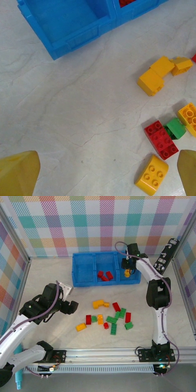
Q: the red lego at <161, 139> further from lens than point <157, 54>
A: no
Q: Which is nearer to the camera, would you say: point <86, 168> or point <6, 73>?
A: point <86, 168>
Q: Depth reading at the rounded yellow lego at <152, 179>? (in centimetres)
A: approx. 26.1 centimetres
Q: Does point <128, 180> appear closer to the camera than point <59, 87> in this picture?
A: yes
Q: Next: point <3, 50> or point <94, 28>, which is closer to the camera?
A: point <94, 28>
